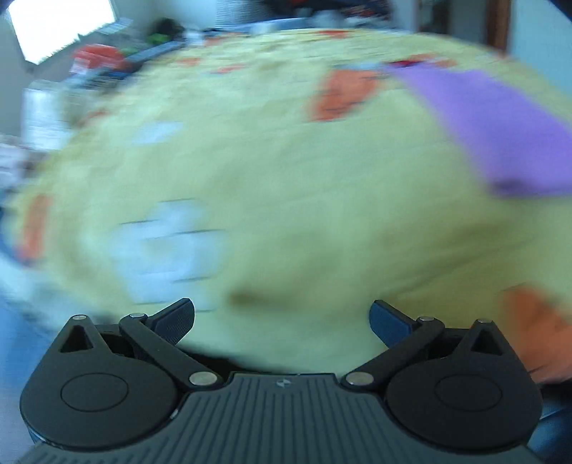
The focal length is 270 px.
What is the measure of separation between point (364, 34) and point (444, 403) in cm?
78.6

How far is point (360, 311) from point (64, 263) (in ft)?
0.879

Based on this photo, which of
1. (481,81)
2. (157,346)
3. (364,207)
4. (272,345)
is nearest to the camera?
(157,346)

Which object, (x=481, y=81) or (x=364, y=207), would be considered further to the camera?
(x=481, y=81)

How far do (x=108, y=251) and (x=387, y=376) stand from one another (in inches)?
8.67

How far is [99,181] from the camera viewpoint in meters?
0.233

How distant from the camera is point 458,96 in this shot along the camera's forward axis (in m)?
0.274

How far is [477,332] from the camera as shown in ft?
0.242

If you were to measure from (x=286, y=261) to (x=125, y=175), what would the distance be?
0.605 feet

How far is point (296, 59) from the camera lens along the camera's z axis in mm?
431

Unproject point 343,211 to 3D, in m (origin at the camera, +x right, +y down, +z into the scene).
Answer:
(0.046, -0.023, 0.209)

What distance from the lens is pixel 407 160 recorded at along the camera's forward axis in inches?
9.18

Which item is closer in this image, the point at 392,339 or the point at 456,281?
the point at 392,339

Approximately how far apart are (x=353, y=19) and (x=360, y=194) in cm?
209.3

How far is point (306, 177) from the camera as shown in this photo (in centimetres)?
23.7

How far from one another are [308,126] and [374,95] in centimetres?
12.4

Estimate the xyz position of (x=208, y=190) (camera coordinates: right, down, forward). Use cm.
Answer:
(-6.6, -4.3, 22.2)

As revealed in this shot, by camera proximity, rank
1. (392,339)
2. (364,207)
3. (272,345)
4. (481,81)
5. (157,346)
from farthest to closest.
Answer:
(481,81) → (364,207) → (272,345) → (392,339) → (157,346)

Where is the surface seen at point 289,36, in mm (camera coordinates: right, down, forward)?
(12, -526, 542)

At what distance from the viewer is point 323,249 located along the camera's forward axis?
192mm

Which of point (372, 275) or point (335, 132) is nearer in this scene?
point (372, 275)

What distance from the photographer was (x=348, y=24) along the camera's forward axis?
148.2cm

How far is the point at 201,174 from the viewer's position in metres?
0.233
